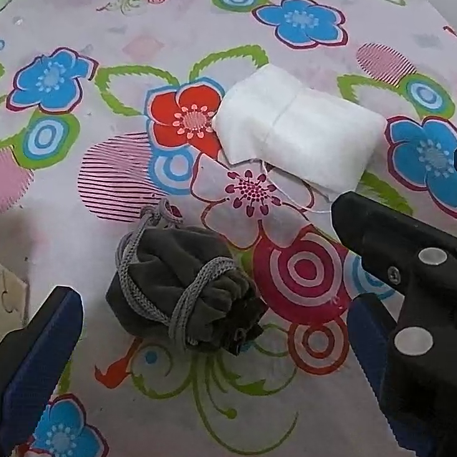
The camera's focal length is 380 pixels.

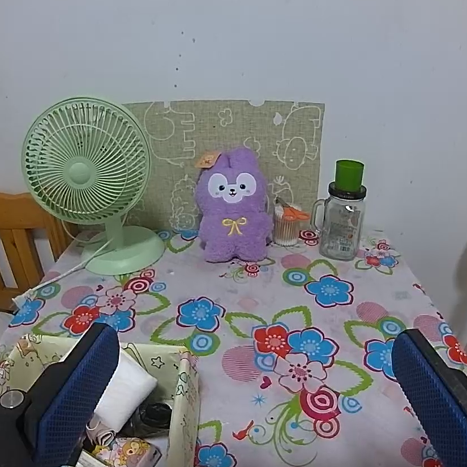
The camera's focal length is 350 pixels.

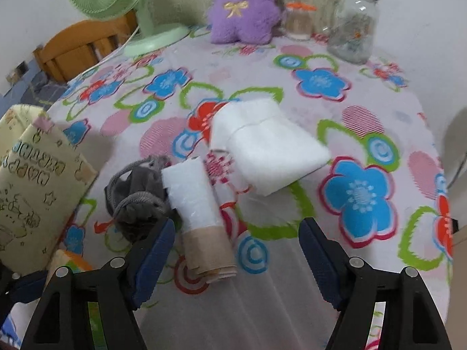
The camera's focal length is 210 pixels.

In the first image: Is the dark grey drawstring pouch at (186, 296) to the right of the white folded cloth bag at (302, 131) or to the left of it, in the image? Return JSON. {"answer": "left"}
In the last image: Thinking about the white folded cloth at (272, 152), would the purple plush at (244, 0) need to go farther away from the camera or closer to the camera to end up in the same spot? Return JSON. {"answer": "closer"}
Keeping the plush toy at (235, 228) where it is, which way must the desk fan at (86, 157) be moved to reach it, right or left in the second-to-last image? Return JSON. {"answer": "right"}
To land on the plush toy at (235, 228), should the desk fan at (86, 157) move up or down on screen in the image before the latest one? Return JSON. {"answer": "down"}
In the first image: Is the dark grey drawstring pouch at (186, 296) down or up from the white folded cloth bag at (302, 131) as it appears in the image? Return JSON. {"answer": "down"}
